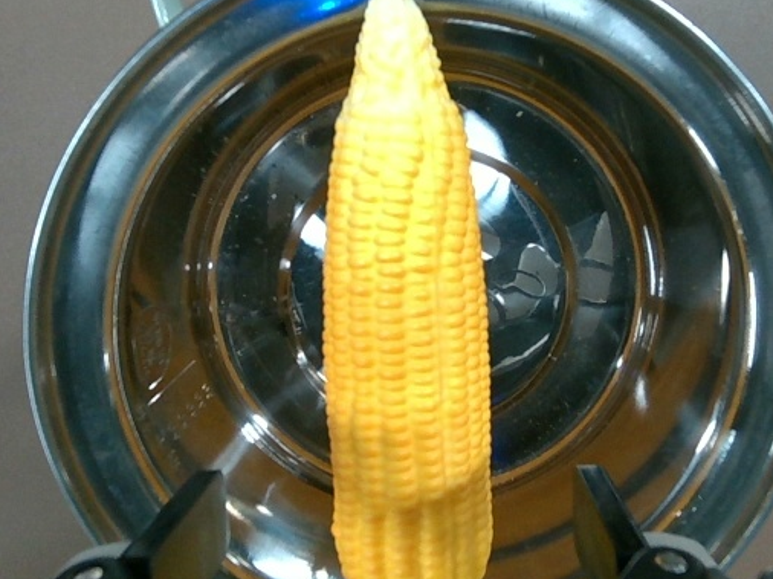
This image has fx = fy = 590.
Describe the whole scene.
A yellow ear of corn, possibly a toy one, is held or lying over a round, shiny metal container seen from above. The container has ringed steps inside and bright reflections, and it sits on a plain grayish-brown surface. Two dark gripper fingers reach in from the bottom edge.

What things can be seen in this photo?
An ear of corn, a shiny round metal container, gripper fingers

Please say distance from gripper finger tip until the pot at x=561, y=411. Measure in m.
0.145 metres

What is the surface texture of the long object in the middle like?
It is bumpy, with rows of small raised kernels running along its length.

